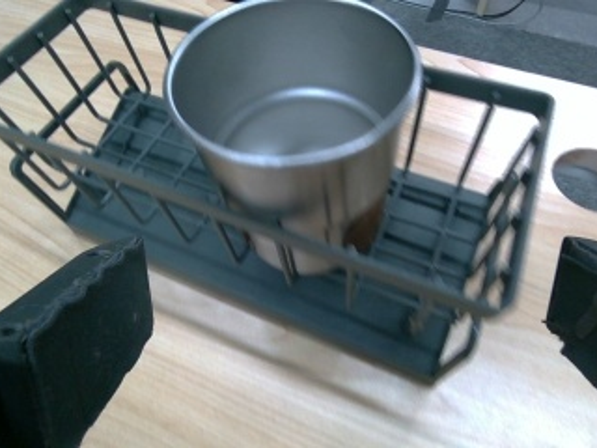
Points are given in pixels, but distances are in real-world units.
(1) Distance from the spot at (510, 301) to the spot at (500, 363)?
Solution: 10.8 centimetres
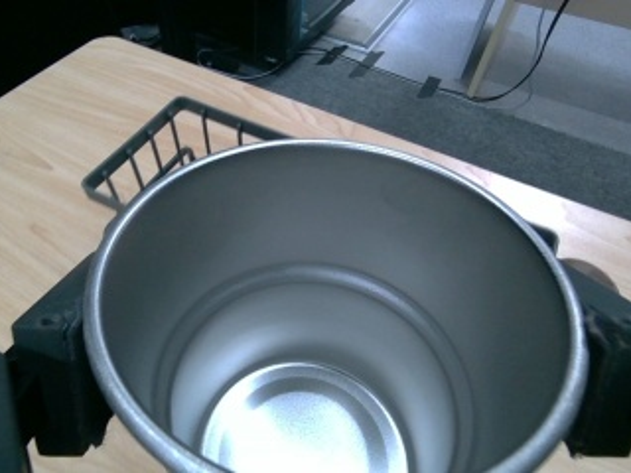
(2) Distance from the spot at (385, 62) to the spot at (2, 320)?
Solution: 163.3 centimetres
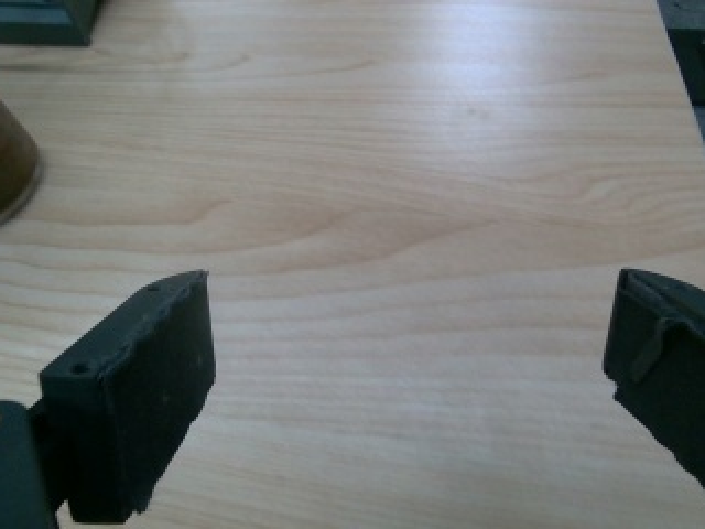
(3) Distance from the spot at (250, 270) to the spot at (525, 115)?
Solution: 14.0 centimetres
